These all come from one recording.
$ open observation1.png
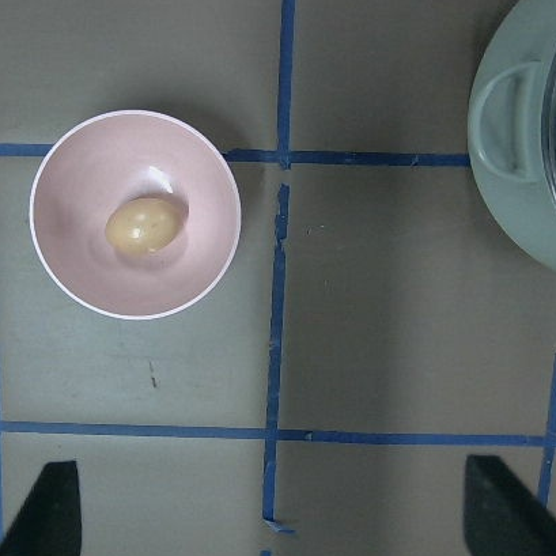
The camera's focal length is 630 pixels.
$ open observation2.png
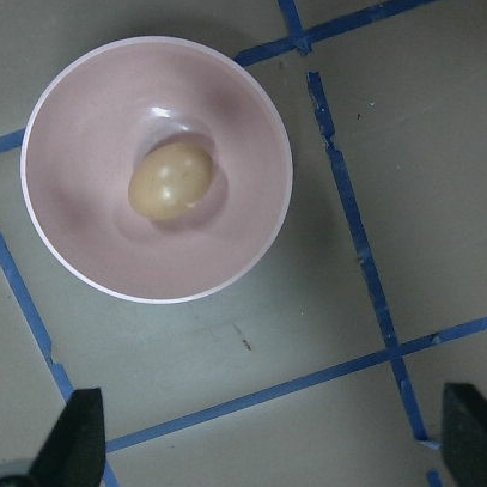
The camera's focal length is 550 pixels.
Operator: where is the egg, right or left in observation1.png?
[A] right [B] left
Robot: [B]
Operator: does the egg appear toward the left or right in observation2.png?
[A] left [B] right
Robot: [A]
